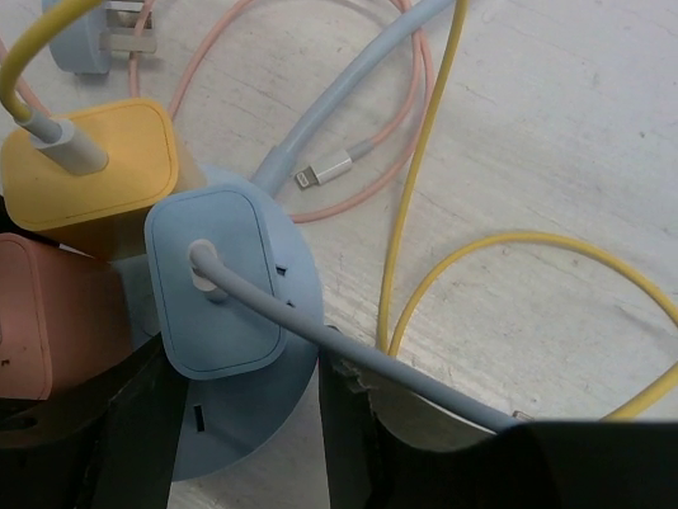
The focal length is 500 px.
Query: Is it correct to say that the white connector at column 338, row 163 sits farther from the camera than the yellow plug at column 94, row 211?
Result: Yes.
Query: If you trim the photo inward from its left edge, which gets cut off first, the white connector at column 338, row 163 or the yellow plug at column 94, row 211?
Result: The yellow plug.
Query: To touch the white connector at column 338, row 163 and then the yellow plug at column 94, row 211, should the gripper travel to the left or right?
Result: Left.
